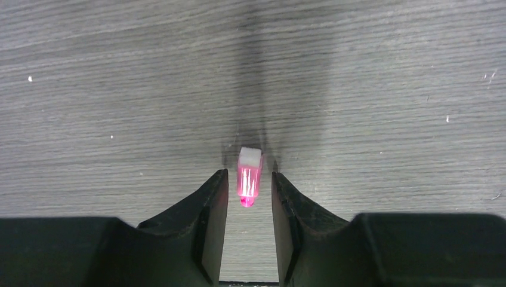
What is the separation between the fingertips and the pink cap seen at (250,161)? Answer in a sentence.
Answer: From the end effector fingertips to the pink cap seen at (250,161) it is 1.4 cm.
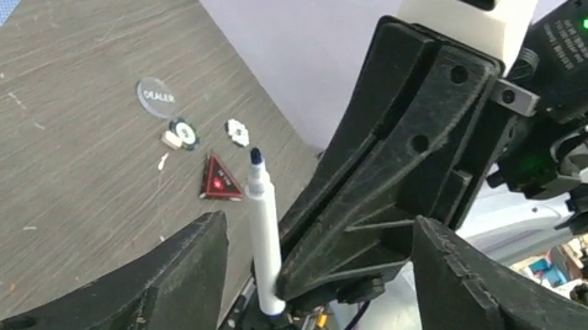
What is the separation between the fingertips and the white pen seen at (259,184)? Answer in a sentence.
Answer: From the end effector fingertips to the white pen seen at (259,184) it is 2.7 cm.
